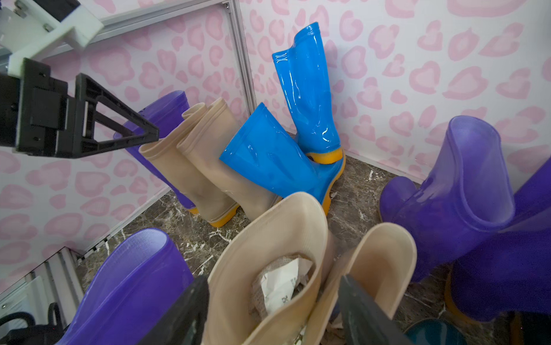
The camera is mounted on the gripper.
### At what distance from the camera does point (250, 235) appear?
approx. 21.1 cm

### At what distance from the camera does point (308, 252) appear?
approx. 24.8 cm

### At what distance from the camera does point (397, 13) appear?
approx. 40.7 cm

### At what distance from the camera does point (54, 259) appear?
approx. 50.3 cm

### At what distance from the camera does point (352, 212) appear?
approx. 50.6 cm

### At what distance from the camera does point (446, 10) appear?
approx. 36.4 cm

